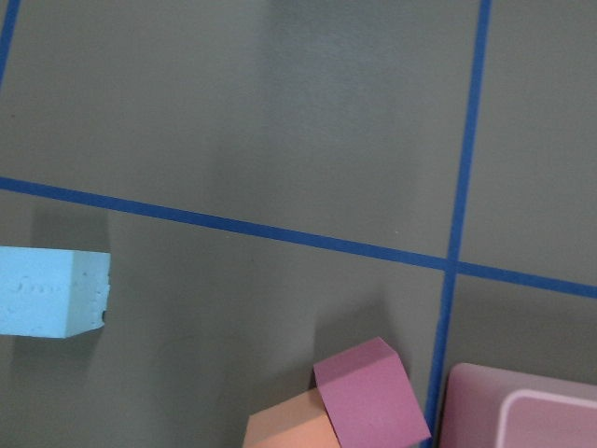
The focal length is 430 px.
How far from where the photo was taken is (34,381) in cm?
35.0

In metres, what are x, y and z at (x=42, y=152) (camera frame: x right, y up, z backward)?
(-0.215, 0.059, -0.361)

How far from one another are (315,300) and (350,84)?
0.614ft

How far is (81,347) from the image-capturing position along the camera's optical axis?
1.156 ft

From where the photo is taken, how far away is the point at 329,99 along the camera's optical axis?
37.1 centimetres

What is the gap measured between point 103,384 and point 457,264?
31.0cm

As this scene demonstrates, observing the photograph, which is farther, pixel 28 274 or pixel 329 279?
pixel 329 279

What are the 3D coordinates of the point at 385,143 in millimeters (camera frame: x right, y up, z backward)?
(75, 68, -370)

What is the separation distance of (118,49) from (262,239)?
0.204 m

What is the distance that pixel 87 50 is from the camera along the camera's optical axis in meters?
0.367

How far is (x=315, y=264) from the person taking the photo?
362 millimetres

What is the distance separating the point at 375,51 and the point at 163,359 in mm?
317

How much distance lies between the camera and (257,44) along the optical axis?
0.371m

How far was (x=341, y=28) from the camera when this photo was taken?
37.4 cm

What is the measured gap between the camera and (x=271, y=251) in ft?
1.186

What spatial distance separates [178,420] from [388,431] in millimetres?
170

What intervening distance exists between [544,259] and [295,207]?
0.218 meters

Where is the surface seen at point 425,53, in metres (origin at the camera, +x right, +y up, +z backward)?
(0.111, 0.147, -0.375)

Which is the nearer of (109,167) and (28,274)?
(28,274)

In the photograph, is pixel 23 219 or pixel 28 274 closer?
pixel 28 274

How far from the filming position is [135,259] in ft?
1.174
